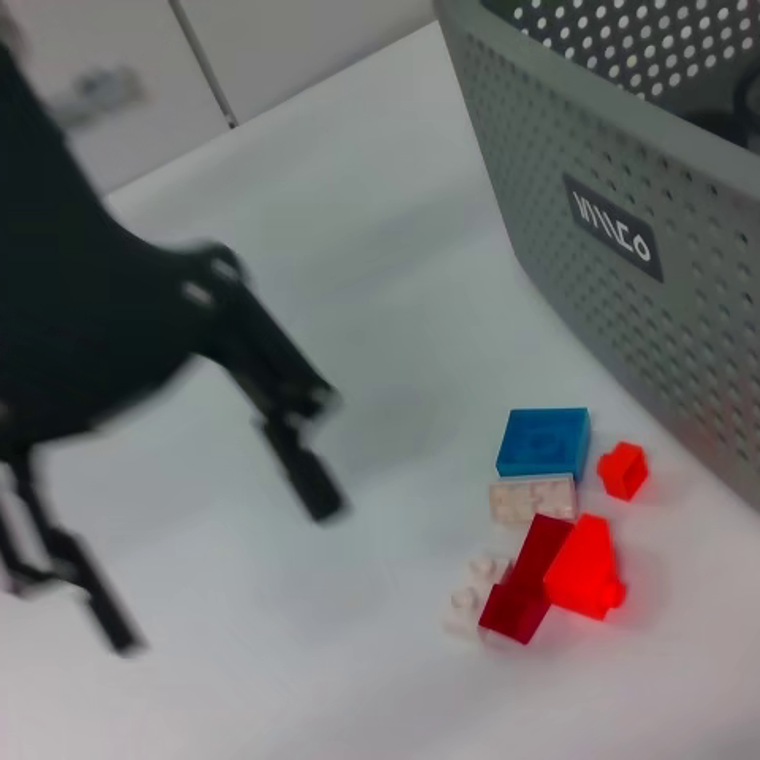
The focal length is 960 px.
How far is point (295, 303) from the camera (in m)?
0.532
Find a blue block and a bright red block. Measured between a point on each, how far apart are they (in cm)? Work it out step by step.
Blue block: at (545, 442), depth ≈ 38.2 cm
Bright red block: at (623, 471), depth ≈ 35.2 cm
Offset in the image plane ≈ 2.3 cm
Depth offset = 38.2 − 35.2 = 3.0 cm
Distance = √(offset in the image plane² + depth offset²) = √(2.3² + 3.0²) = 3.8 cm
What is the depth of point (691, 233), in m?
0.266
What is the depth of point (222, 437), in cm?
47.5
